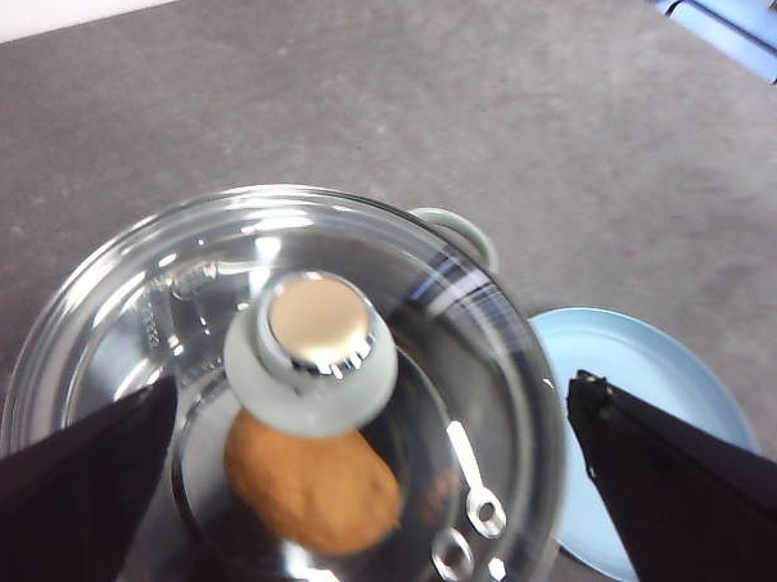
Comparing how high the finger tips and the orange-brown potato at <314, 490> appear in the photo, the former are higher.
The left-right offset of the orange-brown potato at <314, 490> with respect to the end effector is 29 mm left.
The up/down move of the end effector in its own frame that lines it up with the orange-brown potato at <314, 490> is 121 mm down.
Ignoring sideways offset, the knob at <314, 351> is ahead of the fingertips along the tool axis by 80 mm.
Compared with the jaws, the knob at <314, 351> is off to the left.
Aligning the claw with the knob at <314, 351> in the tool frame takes 23 mm left and 32 mm down.
